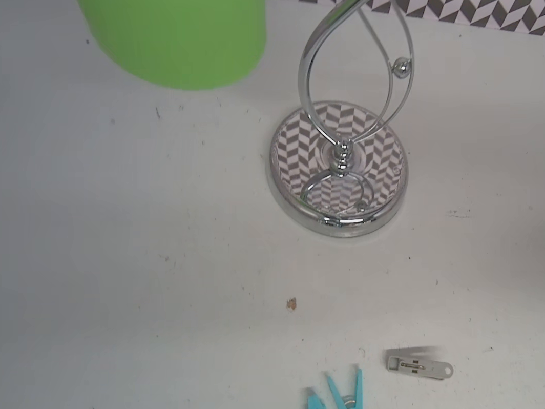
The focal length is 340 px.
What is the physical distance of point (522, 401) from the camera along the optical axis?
0.265 meters

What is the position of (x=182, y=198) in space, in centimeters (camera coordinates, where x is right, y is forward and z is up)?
(-8.3, 37.0, 0.3)

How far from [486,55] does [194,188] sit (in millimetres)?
440

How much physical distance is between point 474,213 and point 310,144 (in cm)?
19.9

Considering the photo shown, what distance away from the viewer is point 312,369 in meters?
0.289

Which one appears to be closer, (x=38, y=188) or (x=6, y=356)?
(x=6, y=356)

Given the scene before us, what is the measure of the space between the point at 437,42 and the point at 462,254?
0.305 meters

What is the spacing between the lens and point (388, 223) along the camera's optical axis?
1.160ft

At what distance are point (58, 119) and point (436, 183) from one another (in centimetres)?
40.1

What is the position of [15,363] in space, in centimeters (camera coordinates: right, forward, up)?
(-19.5, 30.8, -11.8)

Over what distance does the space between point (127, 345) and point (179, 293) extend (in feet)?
0.177

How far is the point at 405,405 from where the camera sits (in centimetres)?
27.1

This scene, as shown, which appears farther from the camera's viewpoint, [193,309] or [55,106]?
[55,106]

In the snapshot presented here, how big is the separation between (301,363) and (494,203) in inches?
11.00

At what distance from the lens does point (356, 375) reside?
279 mm

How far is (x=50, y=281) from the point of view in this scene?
1.103ft

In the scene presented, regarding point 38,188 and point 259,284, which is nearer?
point 259,284

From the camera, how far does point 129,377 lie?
0.297 meters

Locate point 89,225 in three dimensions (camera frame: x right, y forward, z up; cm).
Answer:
(-16.0, 35.9, -2.1)

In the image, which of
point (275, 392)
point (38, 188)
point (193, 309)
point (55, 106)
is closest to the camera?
point (275, 392)

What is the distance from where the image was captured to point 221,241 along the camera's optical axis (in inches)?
13.69

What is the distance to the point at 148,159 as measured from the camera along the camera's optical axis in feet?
1.283

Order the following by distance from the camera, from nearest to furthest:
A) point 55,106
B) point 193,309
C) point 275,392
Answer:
point 275,392
point 193,309
point 55,106
